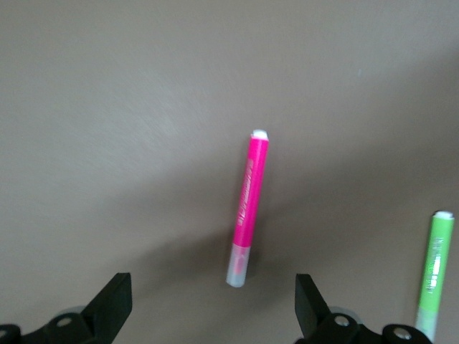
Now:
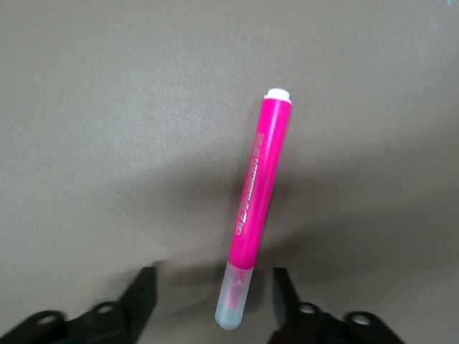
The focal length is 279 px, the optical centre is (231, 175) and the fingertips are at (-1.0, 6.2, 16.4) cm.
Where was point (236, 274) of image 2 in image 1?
[240, 250]
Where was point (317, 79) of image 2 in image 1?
[284, 122]
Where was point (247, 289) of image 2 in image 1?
[247, 260]
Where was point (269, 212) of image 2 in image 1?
[259, 211]
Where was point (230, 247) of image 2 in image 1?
[236, 232]
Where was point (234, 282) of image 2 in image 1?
[239, 256]
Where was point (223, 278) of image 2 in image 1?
[231, 253]
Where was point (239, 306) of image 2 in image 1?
[242, 272]
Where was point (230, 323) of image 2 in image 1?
[237, 284]
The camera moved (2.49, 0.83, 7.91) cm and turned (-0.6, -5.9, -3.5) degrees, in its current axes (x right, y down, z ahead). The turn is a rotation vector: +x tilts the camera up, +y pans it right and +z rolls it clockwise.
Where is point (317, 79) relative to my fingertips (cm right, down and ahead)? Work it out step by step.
In image 1: (284, 122)
Lens distortion: small
Without the rotation = (284, 122) rotated by (0.6, 5.9, 3.5) degrees = (318, 122)
Disparity in y = 122 − 79 = 43 px
Pixels from centre = 122 − 175 = -53 px
Depth = (focal length × move down − pixels from centre × move ahead) ÷ disparity = (279 × 0.83 − (-53) × 7.91) ÷ 43 = (231.57 − (-419.23)) ÷ 43 = 650.8 ÷ 43 = 15.1 cm
Right of the camera = (x − centre x) × depth ÷ focal length = (317 − 231) × 15.1 ÷ 279 = 4.7 cm
Down from the camera = (y − centre y) × depth ÷ focal length = (79 − 175) × 15.1 ÷ 279 = -5.2 cm
From the fingertips = (right, down, depth) − fingertips = (4.7, -5.2, 15.1) − (-1.0, 6.2, 16.4) = (5.7, -11.4, -1.3) cm
Is that point where the fingertips would close? no
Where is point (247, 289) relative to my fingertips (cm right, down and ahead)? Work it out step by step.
In image 1: (247, 260)
Lens distortion: small
Without the rotation = (247, 260) rotated by (0.6, 5.9, 3.5) degrees = (271, 259)
Disparity in y = 259 − 289 = -30 px
Pixels from centre = 259 − 175 = 84 px
Depth = (focal length × move down − pixels from centre × move ahead) ÷ disparity = (279 × 0.83 − 84 × 7.91) ÷ (-30) = (231.57 − 664.44) ÷ (-30) = -432.87 ÷ (-30) = 14.4 cm
Right of the camera = (x − centre x) × depth ÷ focal length = (247 − 231) × 14.4 ÷ 279 = 0.8 cm
Down from the camera = (y − centre y) × depth ÷ focal length = (289 − 175) × 14.4 ÷ 279 = 5.9 cm
From the fingertips = (right, down, depth) − fingertips = (0.8, 5.9, 14.4) − (-1.0, 6.2, 16.4) = (1.8, -0.3, -2.0) cm
Is that point where the fingertips would close? yes
